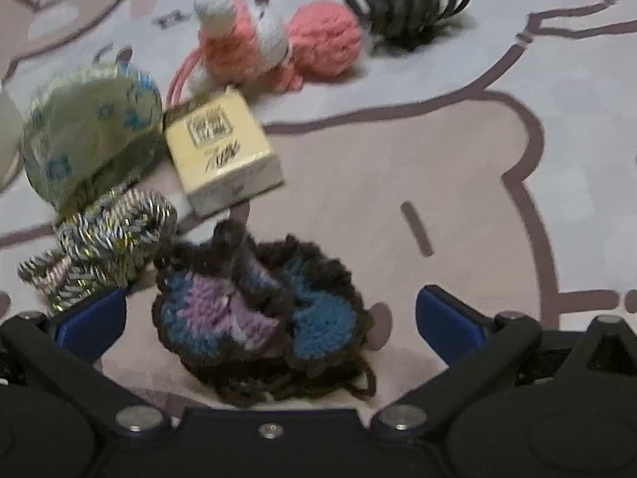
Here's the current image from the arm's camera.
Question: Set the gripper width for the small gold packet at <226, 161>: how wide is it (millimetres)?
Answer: Roughly 53 mm

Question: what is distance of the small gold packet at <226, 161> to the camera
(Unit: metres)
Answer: Roughly 0.239 m

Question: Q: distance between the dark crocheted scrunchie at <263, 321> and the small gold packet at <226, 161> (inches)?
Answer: Roughly 4.0 in

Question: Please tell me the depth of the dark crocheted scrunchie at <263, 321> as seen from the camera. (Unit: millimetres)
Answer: Roughly 163 mm

